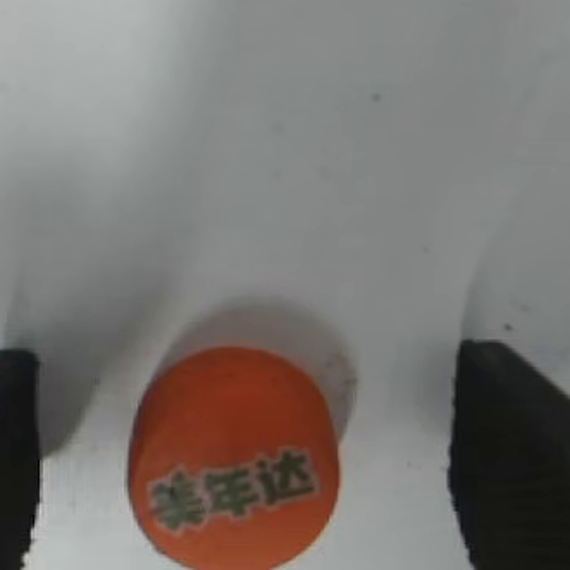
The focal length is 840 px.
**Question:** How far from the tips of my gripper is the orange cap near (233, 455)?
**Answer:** 1.7cm

